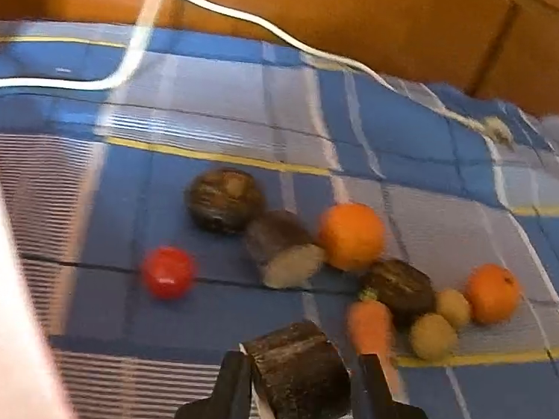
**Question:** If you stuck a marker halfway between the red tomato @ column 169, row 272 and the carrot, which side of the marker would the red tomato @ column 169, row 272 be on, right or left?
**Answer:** left

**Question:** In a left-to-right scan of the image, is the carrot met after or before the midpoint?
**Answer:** after

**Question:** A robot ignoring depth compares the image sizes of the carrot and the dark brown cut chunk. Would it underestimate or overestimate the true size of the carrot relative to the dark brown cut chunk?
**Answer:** underestimate

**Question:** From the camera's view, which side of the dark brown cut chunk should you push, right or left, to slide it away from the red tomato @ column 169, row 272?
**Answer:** left

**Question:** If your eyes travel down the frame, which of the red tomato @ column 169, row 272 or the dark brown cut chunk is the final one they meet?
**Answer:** the dark brown cut chunk

